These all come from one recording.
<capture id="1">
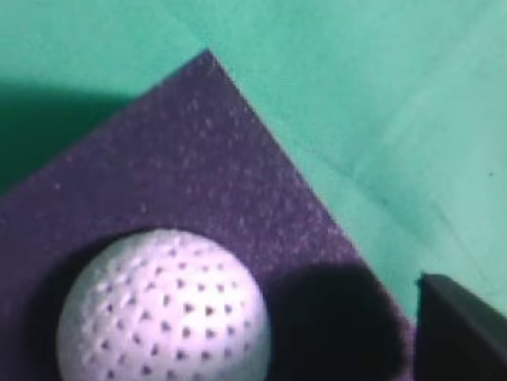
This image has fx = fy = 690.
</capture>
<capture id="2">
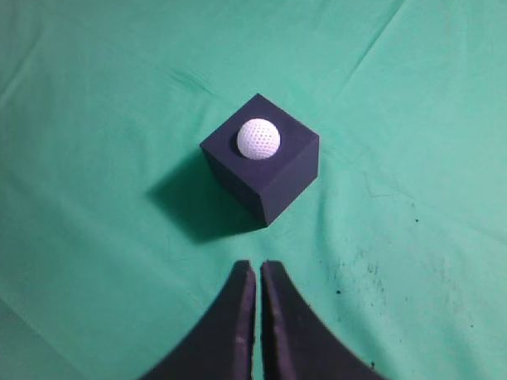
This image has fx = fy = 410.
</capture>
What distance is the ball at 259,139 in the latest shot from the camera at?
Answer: The depth is 0.366m.
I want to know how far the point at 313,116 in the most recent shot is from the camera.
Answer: It's roughly 0.486m from the lens.
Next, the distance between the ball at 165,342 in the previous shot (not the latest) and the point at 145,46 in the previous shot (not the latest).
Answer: Approximately 0.122m.
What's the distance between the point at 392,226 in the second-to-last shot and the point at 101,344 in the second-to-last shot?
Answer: It's about 0.124m.
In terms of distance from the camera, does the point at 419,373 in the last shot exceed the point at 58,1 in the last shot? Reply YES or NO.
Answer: NO
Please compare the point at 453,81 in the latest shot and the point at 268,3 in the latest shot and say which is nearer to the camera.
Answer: The point at 453,81 in the latest shot is nearer.
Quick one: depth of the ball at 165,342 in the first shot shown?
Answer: Around 0.124m.
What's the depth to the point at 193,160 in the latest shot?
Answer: About 0.479m.
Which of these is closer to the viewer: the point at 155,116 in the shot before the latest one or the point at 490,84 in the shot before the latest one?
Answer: Looks like the point at 155,116 in the shot before the latest one.
